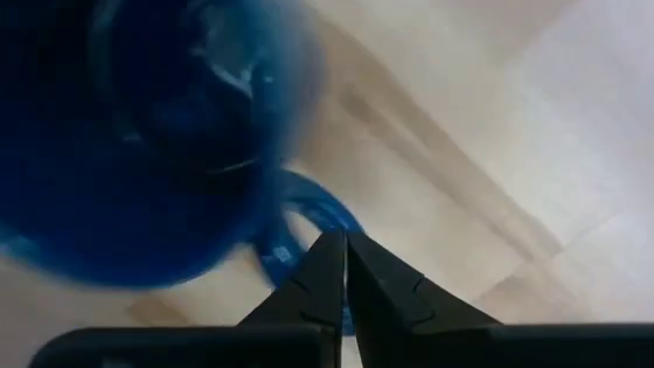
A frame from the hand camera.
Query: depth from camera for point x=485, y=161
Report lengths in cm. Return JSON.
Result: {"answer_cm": 16.8}
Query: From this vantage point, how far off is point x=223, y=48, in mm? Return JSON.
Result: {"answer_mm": 156}
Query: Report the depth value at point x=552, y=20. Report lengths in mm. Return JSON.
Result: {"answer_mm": 145}
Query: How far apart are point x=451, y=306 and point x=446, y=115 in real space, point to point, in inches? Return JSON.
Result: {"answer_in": 4.5}
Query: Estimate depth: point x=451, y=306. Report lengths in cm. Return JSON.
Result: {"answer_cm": 6.4}
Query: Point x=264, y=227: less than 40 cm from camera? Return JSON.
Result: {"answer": true}
